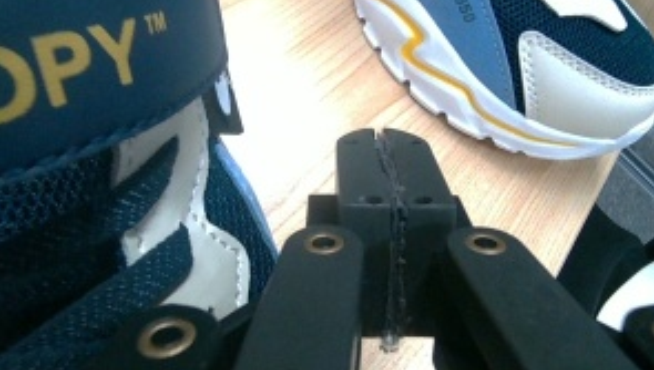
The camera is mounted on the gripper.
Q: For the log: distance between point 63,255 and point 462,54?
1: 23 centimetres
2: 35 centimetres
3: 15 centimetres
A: 3
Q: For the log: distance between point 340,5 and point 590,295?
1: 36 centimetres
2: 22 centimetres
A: 2
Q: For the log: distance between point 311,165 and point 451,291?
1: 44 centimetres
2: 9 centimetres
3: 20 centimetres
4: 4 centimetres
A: 2
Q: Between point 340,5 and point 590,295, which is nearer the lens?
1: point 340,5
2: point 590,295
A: 1
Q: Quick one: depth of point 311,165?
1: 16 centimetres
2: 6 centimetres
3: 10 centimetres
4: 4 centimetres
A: 1
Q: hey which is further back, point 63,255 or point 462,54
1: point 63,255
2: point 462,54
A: 2
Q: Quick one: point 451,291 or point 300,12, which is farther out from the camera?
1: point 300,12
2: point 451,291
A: 1
